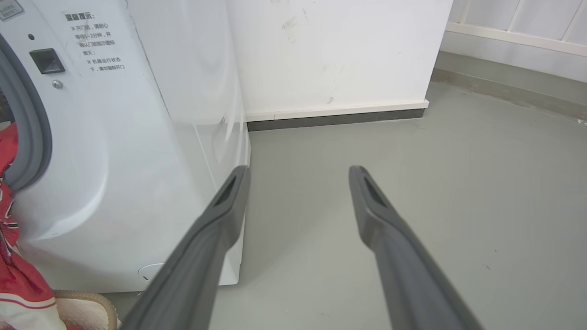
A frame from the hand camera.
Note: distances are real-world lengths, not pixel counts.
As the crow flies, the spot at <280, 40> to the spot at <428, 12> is 471 mm.
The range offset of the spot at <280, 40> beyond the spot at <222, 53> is 248 mm.
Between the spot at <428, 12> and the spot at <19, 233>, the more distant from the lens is the spot at <428, 12>.
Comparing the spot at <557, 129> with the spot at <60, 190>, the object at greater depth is the spot at <557, 129>.
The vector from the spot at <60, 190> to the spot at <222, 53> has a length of 386 mm.
